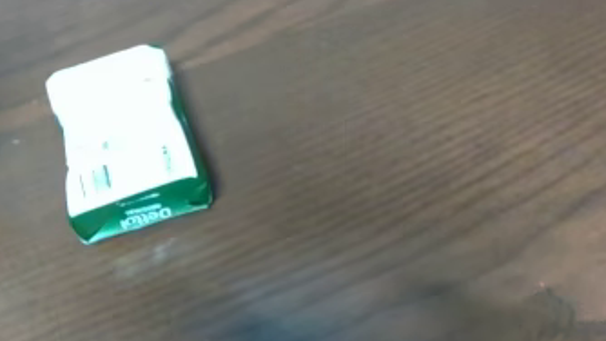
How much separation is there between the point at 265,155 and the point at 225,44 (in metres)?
0.083

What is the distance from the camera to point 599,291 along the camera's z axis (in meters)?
0.213

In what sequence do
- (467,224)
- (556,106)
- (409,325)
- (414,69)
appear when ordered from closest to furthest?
(409,325), (467,224), (556,106), (414,69)

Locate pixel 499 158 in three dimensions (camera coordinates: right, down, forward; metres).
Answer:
(0.084, -0.005, 0.255)

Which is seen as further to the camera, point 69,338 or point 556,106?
point 556,106

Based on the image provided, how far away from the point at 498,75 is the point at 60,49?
0.233 metres

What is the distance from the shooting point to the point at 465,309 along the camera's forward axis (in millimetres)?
213

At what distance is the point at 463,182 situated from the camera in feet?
0.816

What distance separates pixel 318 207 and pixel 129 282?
3.26 inches

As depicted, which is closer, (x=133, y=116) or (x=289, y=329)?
(x=289, y=329)

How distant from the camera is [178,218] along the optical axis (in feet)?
0.820

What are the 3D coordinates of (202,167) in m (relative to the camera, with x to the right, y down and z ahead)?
(-0.041, -0.001, 0.241)

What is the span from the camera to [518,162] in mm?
253

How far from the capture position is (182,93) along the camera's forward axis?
0.298 m

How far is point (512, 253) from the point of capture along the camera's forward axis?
0.226 m

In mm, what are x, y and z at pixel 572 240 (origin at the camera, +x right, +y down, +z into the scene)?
(103, 27, 227)

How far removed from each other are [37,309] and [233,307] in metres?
0.080

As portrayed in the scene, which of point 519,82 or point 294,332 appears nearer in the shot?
point 294,332

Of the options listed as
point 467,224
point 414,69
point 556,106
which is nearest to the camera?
point 467,224

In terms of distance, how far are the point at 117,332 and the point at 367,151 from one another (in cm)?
13.0

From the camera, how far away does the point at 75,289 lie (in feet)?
0.762

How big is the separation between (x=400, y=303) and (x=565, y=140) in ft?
0.349

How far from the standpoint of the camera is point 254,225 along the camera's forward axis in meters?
0.244
